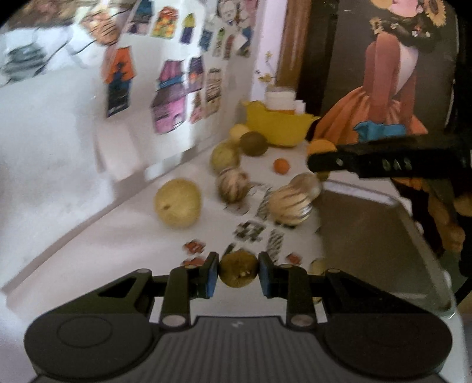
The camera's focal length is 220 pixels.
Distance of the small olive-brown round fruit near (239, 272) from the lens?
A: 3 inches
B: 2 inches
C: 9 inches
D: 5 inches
D: 5 inches

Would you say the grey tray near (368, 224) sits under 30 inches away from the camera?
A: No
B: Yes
B: Yes

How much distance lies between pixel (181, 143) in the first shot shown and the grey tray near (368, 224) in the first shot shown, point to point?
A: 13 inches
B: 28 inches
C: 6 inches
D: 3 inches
A: 13 inches

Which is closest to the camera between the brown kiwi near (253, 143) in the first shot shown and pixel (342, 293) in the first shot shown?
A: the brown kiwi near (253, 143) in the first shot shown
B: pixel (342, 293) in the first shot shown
B: pixel (342, 293) in the first shot shown

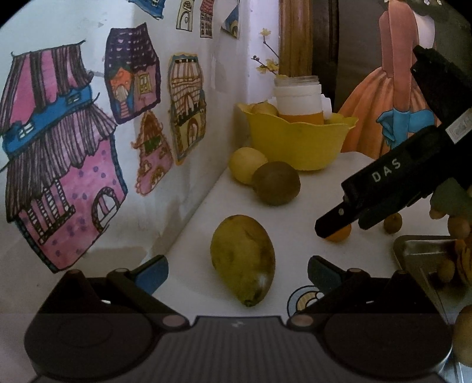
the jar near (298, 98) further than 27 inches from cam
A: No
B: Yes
A: No

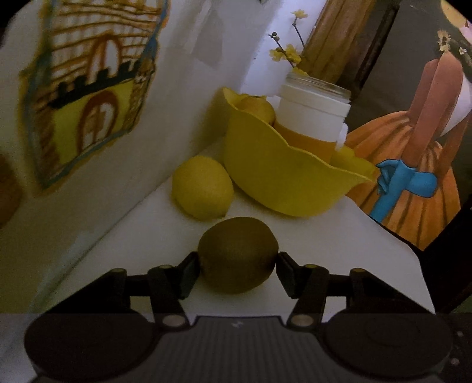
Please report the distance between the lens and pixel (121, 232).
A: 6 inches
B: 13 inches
A: 6 inches

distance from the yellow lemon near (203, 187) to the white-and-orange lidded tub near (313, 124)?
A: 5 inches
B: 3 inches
A: 5 inches

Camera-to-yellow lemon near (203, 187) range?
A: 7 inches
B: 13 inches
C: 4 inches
A: 7 inches

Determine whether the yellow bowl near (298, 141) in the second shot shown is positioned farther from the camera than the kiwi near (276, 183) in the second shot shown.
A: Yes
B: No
A: Yes

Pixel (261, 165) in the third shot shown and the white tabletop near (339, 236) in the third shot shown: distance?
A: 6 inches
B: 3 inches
A: 6 inches

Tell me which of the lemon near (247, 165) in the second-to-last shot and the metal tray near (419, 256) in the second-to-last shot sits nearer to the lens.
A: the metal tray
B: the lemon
A: the metal tray

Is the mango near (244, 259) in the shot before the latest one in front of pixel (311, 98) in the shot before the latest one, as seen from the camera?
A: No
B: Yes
B: Yes

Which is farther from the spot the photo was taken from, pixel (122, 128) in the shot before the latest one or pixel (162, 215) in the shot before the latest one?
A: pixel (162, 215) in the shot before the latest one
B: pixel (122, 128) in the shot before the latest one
A: pixel (162, 215) in the shot before the latest one

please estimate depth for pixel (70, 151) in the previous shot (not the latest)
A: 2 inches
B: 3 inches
B: 3 inches

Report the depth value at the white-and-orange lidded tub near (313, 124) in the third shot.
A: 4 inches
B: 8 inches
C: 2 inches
B: 8 inches

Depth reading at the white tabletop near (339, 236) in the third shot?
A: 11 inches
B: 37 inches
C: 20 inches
A: 11 inches

